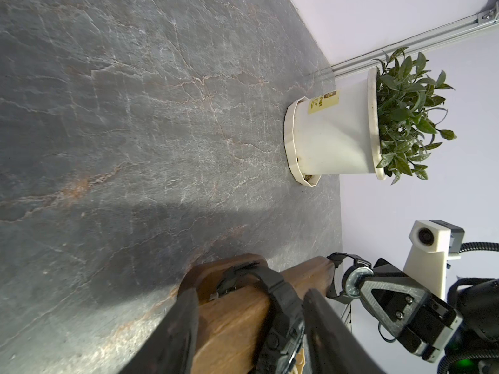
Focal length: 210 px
In the end effector's own frame, reaching the chunky black watch takes a move of 0.02m to the right, 0.06m down and 0.02m forward.
